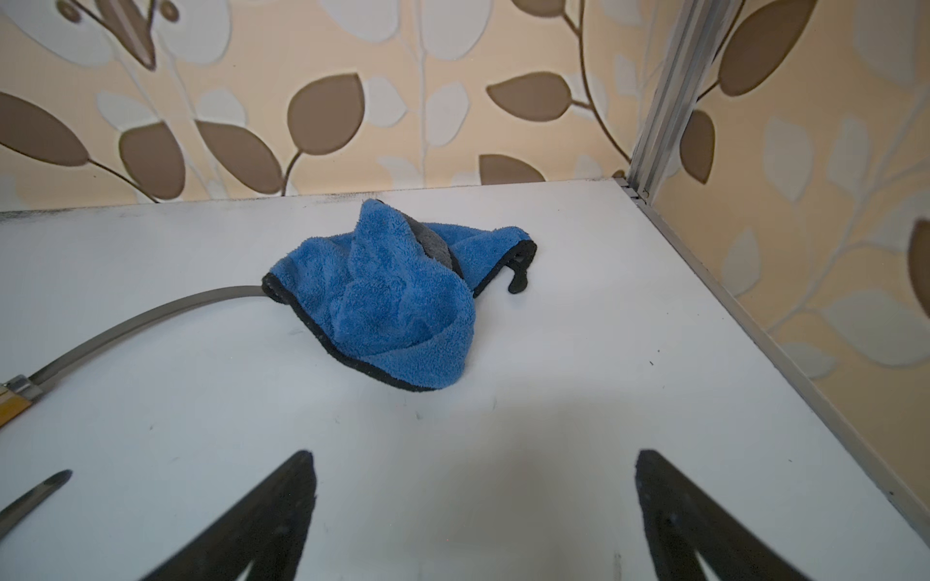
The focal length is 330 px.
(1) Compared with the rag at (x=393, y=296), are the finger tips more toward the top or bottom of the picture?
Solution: The finger tips are closer to the bottom edge than the rag at (x=393, y=296).
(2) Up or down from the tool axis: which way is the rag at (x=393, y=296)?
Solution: In the gripper's own frame, the vertical direction toward the rag at (x=393, y=296) is down.
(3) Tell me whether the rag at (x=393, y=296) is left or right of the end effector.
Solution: Left, no doubt.
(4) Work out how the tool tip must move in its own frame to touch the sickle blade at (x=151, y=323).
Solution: Go 27.7 centimeters to the left, 6.4 centimeters down and 17.1 centimeters forward.
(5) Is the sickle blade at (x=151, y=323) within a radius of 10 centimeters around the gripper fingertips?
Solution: no
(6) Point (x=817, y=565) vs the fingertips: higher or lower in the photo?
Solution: In the photo, point (x=817, y=565) appears lower than the fingertips.
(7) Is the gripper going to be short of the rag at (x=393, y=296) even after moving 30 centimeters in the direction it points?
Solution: no
